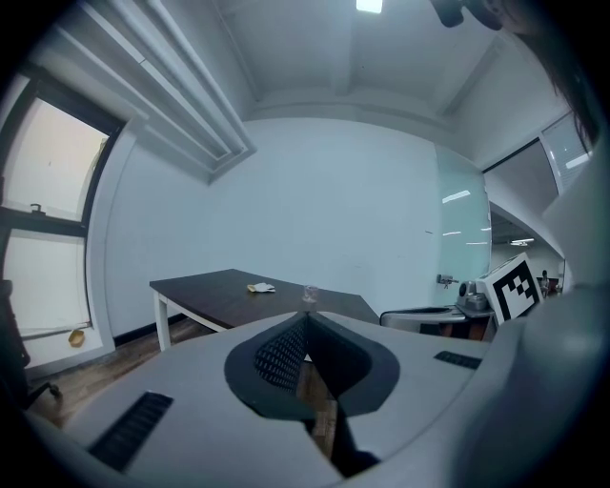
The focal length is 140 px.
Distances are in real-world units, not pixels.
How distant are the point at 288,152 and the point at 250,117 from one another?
133.9cm

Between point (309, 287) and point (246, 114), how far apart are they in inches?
111.17

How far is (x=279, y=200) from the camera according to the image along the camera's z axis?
1.533 meters

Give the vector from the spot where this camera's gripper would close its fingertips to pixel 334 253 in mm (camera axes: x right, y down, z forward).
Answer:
(262, 44, 1307)

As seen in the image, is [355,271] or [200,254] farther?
[200,254]

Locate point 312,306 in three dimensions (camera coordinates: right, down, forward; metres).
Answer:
(0.034, 0.414, 0.899)

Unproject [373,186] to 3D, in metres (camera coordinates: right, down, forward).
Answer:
(0.716, -0.618, 1.423)

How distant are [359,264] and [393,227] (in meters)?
0.528

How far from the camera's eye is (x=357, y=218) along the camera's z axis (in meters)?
1.416

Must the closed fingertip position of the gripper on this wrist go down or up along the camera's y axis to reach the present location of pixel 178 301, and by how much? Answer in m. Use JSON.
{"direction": "down", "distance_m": 0.239}

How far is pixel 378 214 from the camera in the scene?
1.393 m

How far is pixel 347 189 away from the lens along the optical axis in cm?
145.4

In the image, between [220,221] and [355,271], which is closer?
[355,271]

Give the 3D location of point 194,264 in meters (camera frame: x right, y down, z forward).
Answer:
(-1.465, 0.278, 1.605)

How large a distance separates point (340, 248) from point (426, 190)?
125.2 centimetres

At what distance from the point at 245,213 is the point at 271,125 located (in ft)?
4.349

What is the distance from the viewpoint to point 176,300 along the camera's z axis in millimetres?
553

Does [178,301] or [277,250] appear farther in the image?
[277,250]

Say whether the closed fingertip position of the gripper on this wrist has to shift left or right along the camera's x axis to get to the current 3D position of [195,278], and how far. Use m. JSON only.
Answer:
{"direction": "left", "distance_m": 0.838}

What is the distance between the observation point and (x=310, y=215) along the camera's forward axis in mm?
1477

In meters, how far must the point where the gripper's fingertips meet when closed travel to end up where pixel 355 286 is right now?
1.390

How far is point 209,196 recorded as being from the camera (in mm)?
1666

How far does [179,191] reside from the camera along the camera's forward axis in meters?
1.286

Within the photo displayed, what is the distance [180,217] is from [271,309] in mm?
1584

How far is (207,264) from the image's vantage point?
1.582 meters
